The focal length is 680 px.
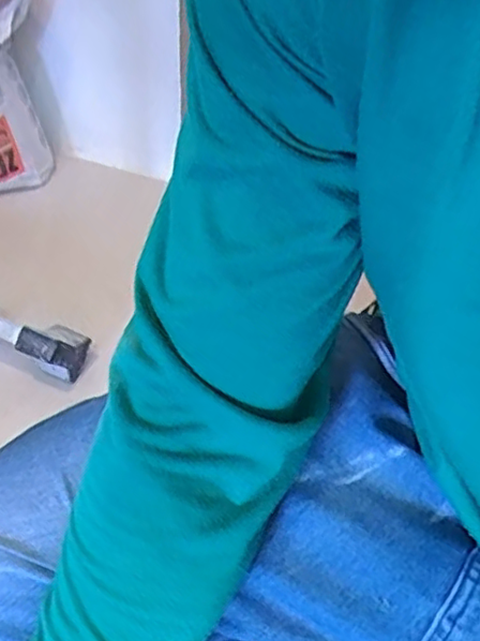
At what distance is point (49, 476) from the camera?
15.31 inches

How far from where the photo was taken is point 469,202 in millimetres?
261

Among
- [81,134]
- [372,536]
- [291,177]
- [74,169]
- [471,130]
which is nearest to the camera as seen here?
[471,130]

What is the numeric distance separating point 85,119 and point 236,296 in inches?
35.02

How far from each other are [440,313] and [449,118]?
9.2 centimetres

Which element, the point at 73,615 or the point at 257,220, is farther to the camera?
the point at 73,615

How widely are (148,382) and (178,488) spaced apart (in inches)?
2.13

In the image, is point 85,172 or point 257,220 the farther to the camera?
point 85,172

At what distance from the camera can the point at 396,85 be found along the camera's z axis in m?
0.24

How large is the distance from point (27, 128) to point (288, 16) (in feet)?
3.09

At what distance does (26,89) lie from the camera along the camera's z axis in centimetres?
108.5

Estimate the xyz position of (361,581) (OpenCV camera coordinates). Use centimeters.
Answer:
(6.6, 14.2, 36.0)

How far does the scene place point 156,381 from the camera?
329mm

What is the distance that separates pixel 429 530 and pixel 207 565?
5.03 inches

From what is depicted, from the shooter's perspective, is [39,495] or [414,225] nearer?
[414,225]

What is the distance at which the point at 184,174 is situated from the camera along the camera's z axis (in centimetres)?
30.4

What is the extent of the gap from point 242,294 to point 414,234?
7.3cm

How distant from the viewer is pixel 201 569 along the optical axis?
0.32 meters

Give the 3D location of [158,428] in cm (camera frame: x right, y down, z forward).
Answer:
(-4.0, 5.2, 32.4)

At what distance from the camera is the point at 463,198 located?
0.26 m

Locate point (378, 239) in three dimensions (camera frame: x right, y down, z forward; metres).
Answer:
(0.057, -0.033, 0.296)

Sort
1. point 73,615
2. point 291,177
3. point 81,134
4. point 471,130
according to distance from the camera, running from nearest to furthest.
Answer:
point 471,130 < point 291,177 < point 73,615 < point 81,134

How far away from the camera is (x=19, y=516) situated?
1.240 ft
